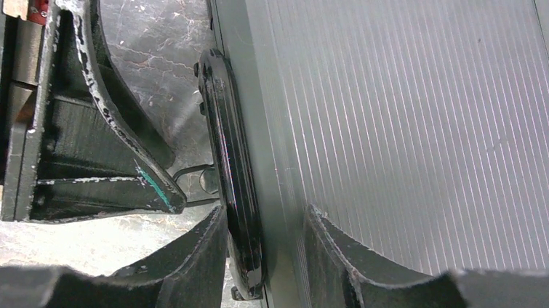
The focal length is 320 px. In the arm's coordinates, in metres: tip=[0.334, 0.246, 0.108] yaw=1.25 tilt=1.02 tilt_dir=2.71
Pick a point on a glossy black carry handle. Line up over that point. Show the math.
Glossy black carry handle: pixel (219, 108)
Spot straight below the gripper: (264, 210)
Gap right in the image ≈ -0.023 m
Gap up in the image ≈ 0.049 m
Image right, in the arm's axes = (cos(yaw), sin(yaw)) = (cos(1.25), sin(1.25)) = (0.315, 0.949)
Image up, in the arm's axes = (-sin(yaw), cos(yaw)) = (-0.949, 0.315)
Move = gap right · image right + gap up · image up = -0.023 · (0.315, 0.949) + 0.049 · (-0.949, 0.315) = (-0.054, -0.006) m
New position = tip + move = (0.334, 0.246) + (-0.054, -0.006) = (0.280, 0.240) m
Length of the move = √((-0.054)² + (-0.006)²) = 0.054 m
Lined up already (within 0.02 m)? 0.054 ≥ 0.02, so no
